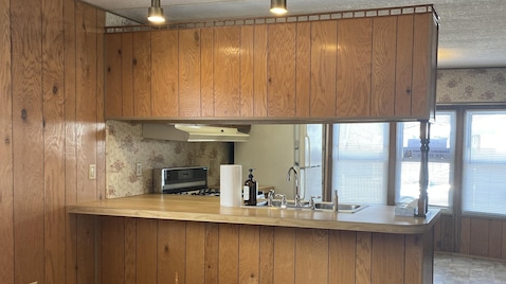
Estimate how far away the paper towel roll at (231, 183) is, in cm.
349.0
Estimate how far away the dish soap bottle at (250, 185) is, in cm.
360.5
